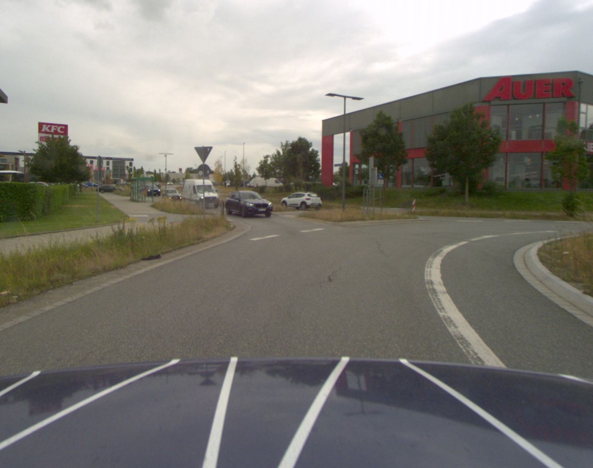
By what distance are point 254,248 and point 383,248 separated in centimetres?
362

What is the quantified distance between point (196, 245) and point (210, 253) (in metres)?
1.51

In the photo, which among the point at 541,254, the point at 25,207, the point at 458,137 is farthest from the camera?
the point at 458,137

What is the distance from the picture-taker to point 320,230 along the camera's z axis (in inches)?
560

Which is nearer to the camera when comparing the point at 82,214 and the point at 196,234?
the point at 196,234

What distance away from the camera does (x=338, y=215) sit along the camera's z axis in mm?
17123

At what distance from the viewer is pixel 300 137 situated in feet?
147

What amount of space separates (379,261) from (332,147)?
4552 cm

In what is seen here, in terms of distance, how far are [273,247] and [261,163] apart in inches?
1794

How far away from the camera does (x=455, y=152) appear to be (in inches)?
1097

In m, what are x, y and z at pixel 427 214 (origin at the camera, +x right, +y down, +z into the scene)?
(8.66, -1.49, 25.01)

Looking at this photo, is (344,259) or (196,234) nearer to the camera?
(344,259)

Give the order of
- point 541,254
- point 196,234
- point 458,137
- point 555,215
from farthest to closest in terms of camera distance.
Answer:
point 458,137 > point 555,215 > point 196,234 > point 541,254

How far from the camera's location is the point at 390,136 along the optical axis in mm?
33149

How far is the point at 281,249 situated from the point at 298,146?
36302mm

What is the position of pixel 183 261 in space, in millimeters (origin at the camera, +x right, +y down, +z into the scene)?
(-2664, 645, 7380)

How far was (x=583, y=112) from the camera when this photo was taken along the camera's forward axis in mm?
34322

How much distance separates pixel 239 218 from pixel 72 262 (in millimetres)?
13639

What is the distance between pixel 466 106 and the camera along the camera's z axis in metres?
29.0

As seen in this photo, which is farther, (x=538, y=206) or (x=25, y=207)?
(x=538, y=206)

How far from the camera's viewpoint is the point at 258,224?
16.8m

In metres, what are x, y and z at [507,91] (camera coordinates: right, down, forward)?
(18.99, -13.37, 33.46)

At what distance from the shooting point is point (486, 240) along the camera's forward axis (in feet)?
39.5
